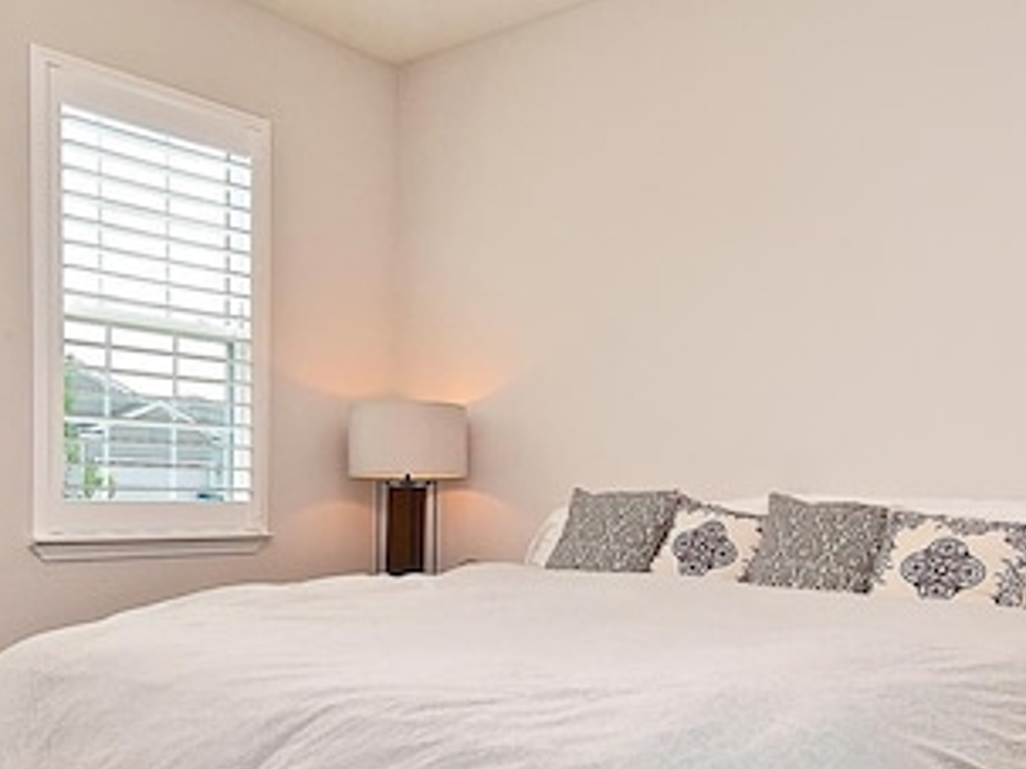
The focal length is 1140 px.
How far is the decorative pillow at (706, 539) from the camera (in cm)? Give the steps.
Endpoints: (666, 535), (756, 551)
Real span ~ 25.9 cm
Apparent span = sqrt((756 - 666)**2 + (551 - 535)**2) = 91 px
Distance from the camera = focal length * real span / apparent span = 1140 * 25.9 / 91 = 324.5 cm
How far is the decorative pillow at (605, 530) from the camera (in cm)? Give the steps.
Endpoints: (545, 565), (680, 496)
Real span ~ 45.1 cm
Apparent span = sqrt((680 - 545)**2 + (565 - 496)**2) = 152 px
Distance from the camera = focal length * real span / apparent span = 1140 * 45.1 / 152 = 338.2 cm
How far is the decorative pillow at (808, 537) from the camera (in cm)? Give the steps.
Endpoints: (758, 539), (881, 552)
Real span ~ 32.0 cm
Apparent span = sqrt((881 - 758)**2 + (552 - 539)**2) = 124 px
Distance from the camera = focal length * real span / apparent span = 1140 * 32.0 / 124 = 294.2 cm
